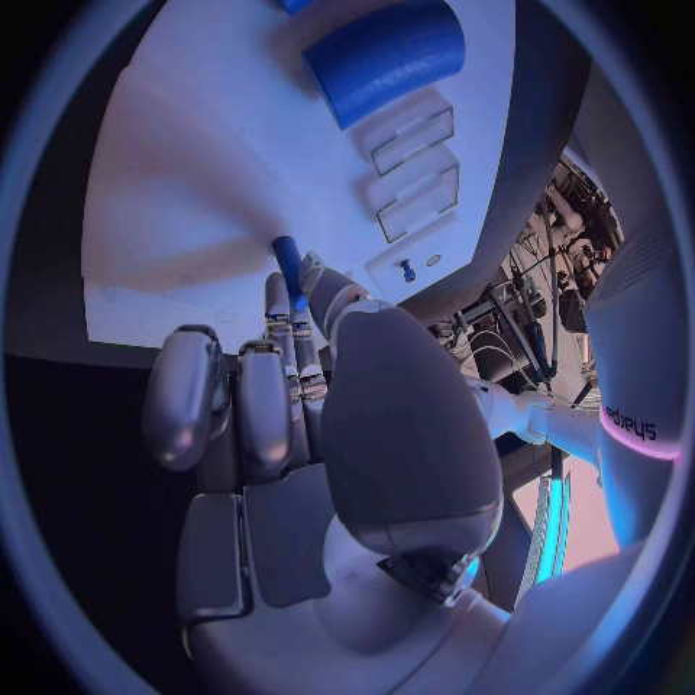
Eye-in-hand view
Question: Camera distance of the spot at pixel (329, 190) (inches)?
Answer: Estimated at 4.6 inches.

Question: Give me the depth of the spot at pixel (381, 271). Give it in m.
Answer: I'd estimate 0.219 meters.

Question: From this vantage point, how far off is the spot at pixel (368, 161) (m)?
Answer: Estimated at 0.104 meters.

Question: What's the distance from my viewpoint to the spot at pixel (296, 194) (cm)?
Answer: The spot at pixel (296, 194) sits about 11.0 centimeters away.

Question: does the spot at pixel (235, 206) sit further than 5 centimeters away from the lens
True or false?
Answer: true

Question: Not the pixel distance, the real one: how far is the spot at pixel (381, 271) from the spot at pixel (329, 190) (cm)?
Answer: About 11.8 centimeters, straight-line.

